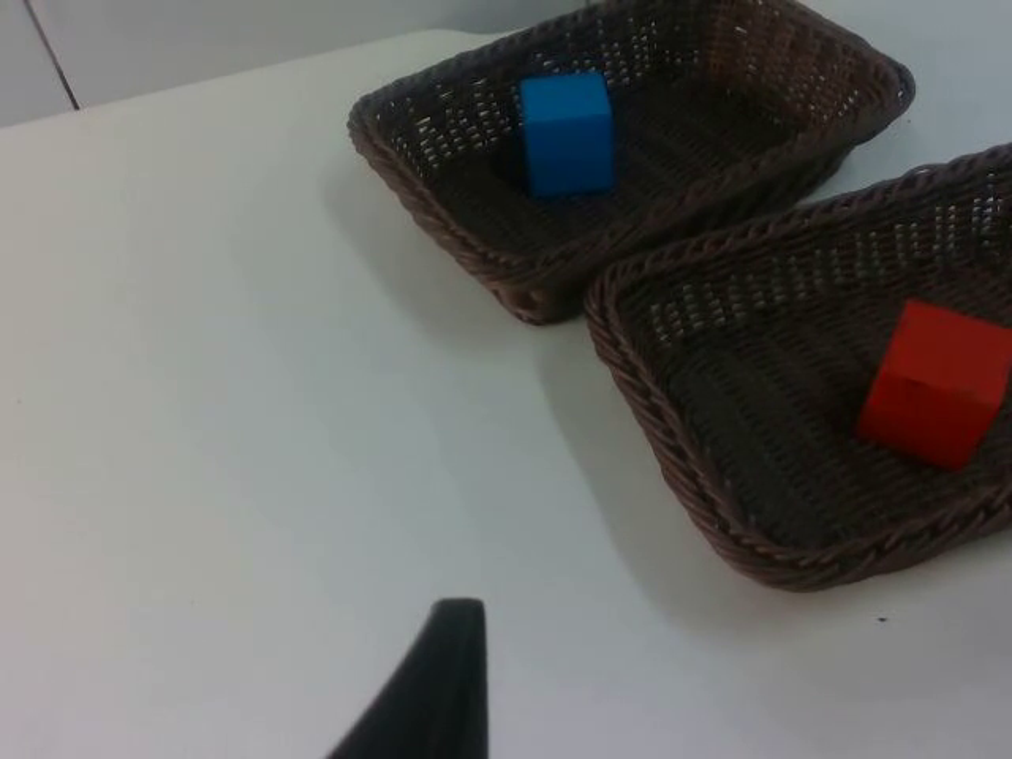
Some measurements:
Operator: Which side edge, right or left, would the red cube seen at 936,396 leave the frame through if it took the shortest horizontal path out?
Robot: Right.
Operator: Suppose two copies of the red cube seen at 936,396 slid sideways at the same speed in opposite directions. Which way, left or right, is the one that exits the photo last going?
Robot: Left.
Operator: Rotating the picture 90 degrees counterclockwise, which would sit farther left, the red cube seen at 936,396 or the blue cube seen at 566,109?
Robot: The blue cube.
